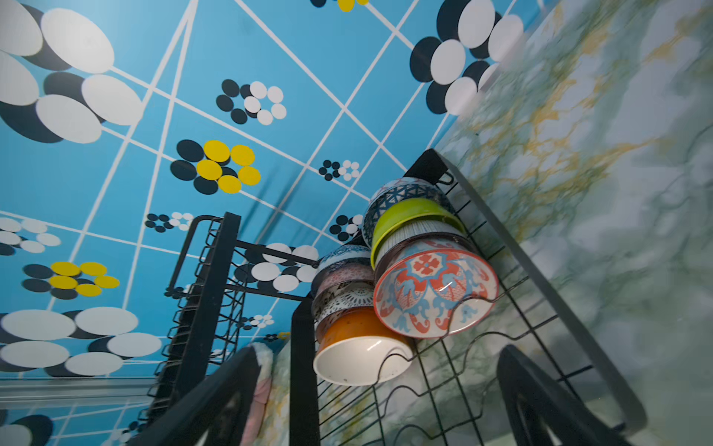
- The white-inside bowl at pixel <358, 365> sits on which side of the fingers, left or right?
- left
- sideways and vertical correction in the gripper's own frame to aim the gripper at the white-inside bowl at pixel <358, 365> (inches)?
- 0.7 inches left / 9.0 inches down
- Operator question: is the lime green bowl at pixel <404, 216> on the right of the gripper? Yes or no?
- yes
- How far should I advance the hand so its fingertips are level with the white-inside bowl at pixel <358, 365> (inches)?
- about 6.1 inches
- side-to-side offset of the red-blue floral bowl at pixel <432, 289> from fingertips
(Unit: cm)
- 7.1 centimetres right
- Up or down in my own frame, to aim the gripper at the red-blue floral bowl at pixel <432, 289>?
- down
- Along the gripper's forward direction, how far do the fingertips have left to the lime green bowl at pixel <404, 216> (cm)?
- about 17.0 centimetres
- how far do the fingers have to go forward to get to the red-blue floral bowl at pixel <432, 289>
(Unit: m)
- about 0.166 metres
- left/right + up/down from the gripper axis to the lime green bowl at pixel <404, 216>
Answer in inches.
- 1.4 inches right / 1.0 inches down
